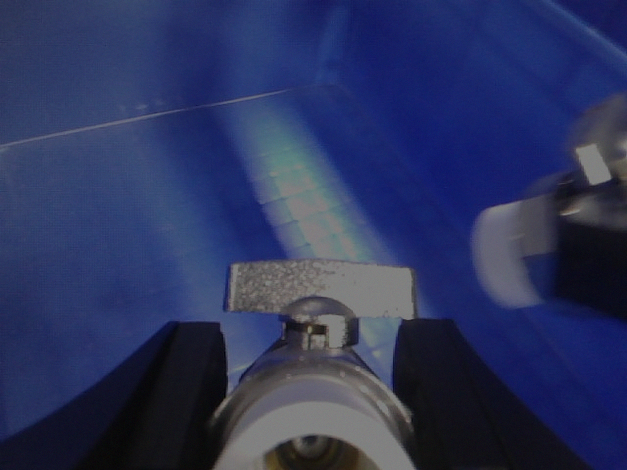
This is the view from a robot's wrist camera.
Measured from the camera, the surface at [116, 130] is 0.38 m away.
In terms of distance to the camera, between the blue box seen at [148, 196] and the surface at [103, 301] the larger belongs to the blue box seen at [148, 196].
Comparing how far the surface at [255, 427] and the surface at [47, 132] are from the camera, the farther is the surface at [47, 132].
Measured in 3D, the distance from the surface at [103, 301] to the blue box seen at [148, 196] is 0.09 m.
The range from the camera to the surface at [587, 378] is 0.30 m.
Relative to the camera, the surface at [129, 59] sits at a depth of 0.35 m.
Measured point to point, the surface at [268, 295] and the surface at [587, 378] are 0.28 m apart.
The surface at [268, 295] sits 0.11 m from the camera.
